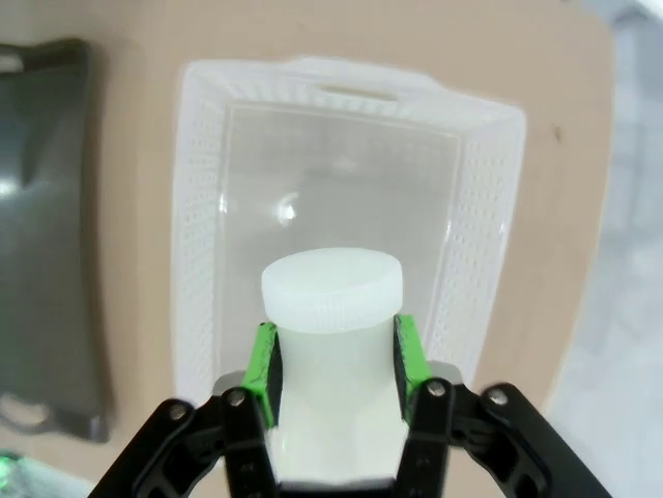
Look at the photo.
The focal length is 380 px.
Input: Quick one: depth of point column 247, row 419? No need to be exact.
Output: 9 cm
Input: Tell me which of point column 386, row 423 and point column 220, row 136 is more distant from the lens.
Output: Point column 220, row 136
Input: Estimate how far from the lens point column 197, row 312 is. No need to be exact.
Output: 27 cm
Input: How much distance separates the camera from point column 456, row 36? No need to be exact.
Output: 26 cm
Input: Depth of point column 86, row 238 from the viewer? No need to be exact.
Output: 29 cm
